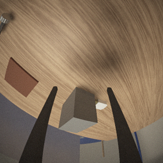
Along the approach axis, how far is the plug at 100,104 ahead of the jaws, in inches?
1.4
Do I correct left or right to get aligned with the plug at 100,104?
right
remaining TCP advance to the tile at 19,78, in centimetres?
3.8
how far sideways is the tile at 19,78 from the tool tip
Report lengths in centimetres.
left by 14.2
